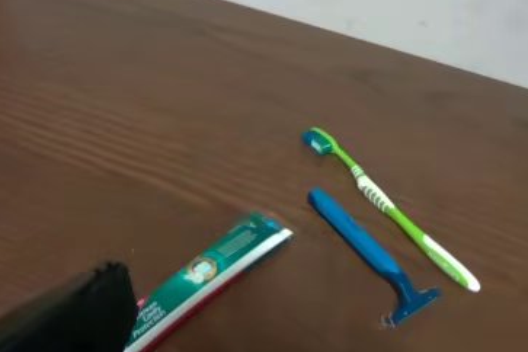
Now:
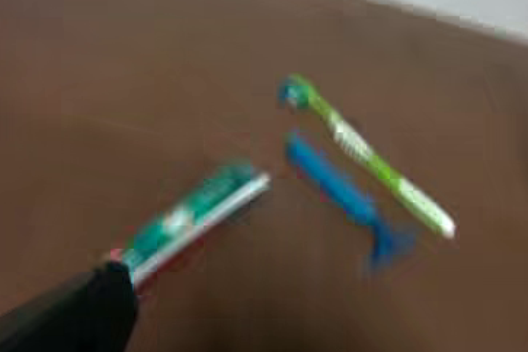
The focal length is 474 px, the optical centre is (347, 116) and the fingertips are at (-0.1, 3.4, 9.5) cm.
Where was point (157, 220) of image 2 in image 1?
[180, 271]
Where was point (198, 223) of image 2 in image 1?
[219, 274]
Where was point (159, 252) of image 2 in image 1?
[179, 304]
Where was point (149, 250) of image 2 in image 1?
[170, 303]
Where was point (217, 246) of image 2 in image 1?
[237, 298]
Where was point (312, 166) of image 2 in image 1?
[334, 218]
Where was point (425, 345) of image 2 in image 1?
out of view
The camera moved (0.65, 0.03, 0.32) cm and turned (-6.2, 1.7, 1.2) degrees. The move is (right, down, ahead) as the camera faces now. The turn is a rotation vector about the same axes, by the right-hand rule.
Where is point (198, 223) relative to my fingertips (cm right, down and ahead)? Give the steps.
In image 1: (219, 274)
Lens distortion: small
With the camera's turn undone = (219, 274) rotated by (6.2, -1.7, -1.2) degrees = (211, 223)
Disparity in x = 211 − 198 = 13 px
Pixels from centre = 211 − 347 = -136 px
Depth = (focal length × move right − pixels from centre × move ahead) / disparity = (474 × 0.65 − (-136) × 0.32) / 13 = (308.1 − (-43.52)) / 13 = 351.62 / 13 = 27.0 cm
Right of the camera = (x − centre x) × depth / focal length = (198 − 347) × 27.0 / 474 = -8.5 cm
Down from the camera = (y − centre y) × depth / focal length = (223 − 116) × 27.0 / 474 = 6.1 cm
From the fingertips = (right, down, depth) − fingertips = (-8.5, 6.1, 27.0) − (-0.1, 3.4, 9.5) = (-8.4, 2.7, 17.5) cm
Between the fingers? no
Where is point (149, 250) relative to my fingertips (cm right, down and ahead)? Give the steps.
In image 1: (170, 303)
Lens distortion: small
With the camera's turn undone = (170, 303) rotated by (6.2, -1.7, -1.2) degrees = (164, 251)
Disparity in x = 164 − 149 = 15 px
Pixels from centre = 164 − 347 = -183 px
Depth = (focal length × move right − pixels from centre × move ahead) / disparity = (474 × 0.65 − (-183) × 0.32) / 15 = (308.1 − (-58.56)) / 15 = 366.66 / 15 = 24.4 cm
Right of the camera = (x − centre x) × depth / focal length = (149 − 347) × 24.4 / 474 = -10.2 cm
Down from the camera = (y − centre y) × depth / focal length = (250 − 116) × 24.4 / 474 = 6.9 cm
From the fingertips = (right, down, depth) − fingertips = (-10.2, 6.9, 24.4) − (-0.1, 3.4, 9.5) = (-10.1, 3.5, 14.9) cm
Between the fingers? no
